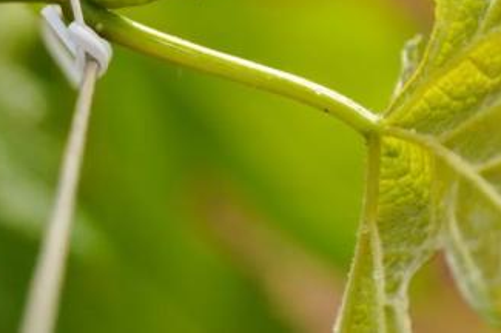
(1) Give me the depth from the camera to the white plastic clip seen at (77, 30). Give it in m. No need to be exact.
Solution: 0.26 metres
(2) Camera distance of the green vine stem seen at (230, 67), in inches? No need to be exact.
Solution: 10 inches
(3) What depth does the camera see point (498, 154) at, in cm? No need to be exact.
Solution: 29 centimetres
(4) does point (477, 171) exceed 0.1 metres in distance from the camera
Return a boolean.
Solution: true
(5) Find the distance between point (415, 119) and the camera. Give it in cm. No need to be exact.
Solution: 28 centimetres
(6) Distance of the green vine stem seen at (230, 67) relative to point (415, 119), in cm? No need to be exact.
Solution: 3 centimetres
